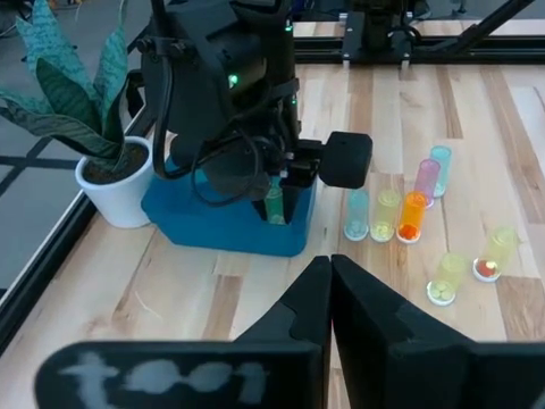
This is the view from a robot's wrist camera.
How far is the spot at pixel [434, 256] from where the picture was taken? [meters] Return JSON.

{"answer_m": 0.390}

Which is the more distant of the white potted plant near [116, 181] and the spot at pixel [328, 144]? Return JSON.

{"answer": "white potted plant near [116, 181]"}

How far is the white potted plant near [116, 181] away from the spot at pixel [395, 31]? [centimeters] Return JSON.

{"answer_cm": 54.0}

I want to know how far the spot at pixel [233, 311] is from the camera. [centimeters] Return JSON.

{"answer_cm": 37.9}

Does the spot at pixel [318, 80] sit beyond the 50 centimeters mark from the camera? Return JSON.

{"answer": true}

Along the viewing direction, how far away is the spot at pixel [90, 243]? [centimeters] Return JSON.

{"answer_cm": 46.5}

